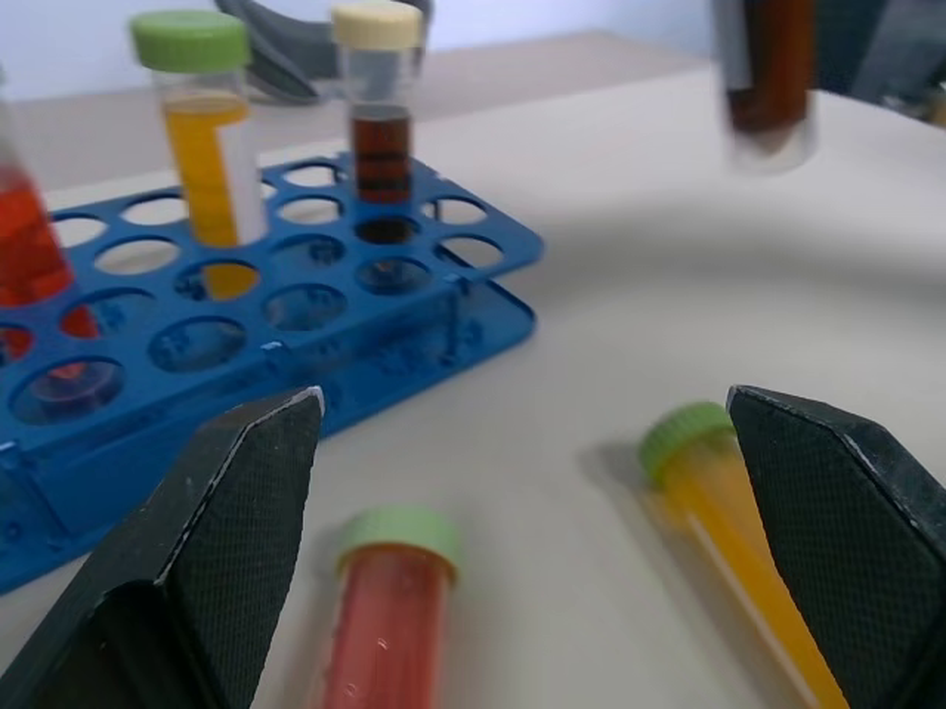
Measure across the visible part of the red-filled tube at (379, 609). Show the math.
Physical size ~ 2.5 cm
Endpoints: (341, 604), (443, 619)
Size in pixels = sqrt((443 - 341)**2 + (619 - 604)**2) = 103 px
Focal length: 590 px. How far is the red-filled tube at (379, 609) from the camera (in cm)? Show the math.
Depth = focal length * physical size / size in pixels = 590 * 2.5 / 103 = 14.3 cm
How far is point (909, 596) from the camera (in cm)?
6.1
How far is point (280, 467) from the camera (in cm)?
8.1
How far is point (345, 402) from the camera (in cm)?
21.2
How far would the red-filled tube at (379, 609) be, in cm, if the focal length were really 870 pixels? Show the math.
Depth = focal length * physical size / size in pixels = 870 * 2.5 / 103 = 21.1 cm
